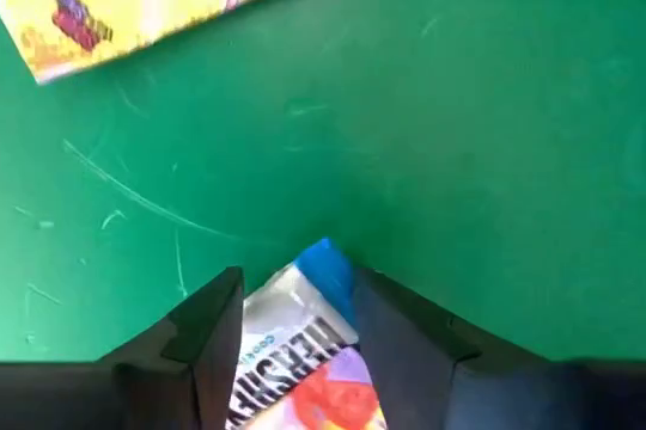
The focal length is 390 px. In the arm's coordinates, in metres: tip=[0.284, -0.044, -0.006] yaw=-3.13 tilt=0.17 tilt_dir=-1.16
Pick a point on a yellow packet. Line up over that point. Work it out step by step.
Yellow packet: at (71, 34)
Spot straight below the gripper: (302, 285)
Gap right in the image ~ -0.058 m
Gap up in the image ~ 0.067 m
Image right, in the arm's axes = (cos(yaw), sin(yaw)) = (cos(-3.13), sin(-3.13)) = (-1.000, -0.012)
Image up, in the arm's axes = (-sin(yaw), cos(yaw)) = (0.012, -1.000)
Move = gap right * image right + gap up * image up = -0.058 * (-1.000, -0.012) + 0.067 * (0.012, -1.000) = (0.059, -0.066) m
New position = tip + move = (0.284, -0.044) + (0.059, -0.066) = (0.343, -0.110) m
Length of the move = sqrt(0.059**2 + (-0.066)**2) = 0.089 m
Lined up before moving (within 0.02 m)? 0.089 >= 0.02, so no
